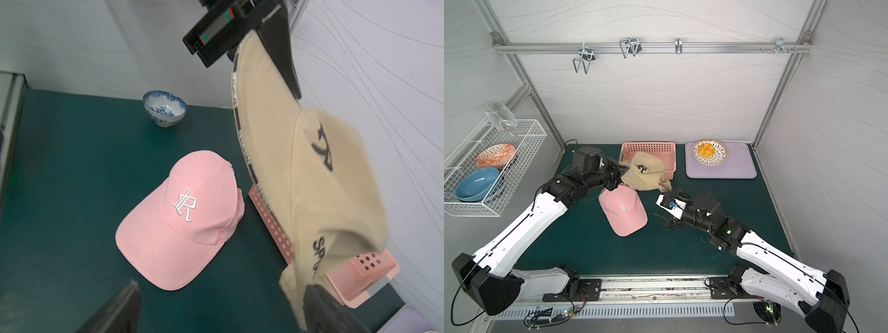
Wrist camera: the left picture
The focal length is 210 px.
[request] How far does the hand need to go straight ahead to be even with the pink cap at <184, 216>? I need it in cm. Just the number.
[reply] 21.8
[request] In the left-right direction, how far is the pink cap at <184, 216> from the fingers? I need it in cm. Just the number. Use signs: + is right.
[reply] -5.7
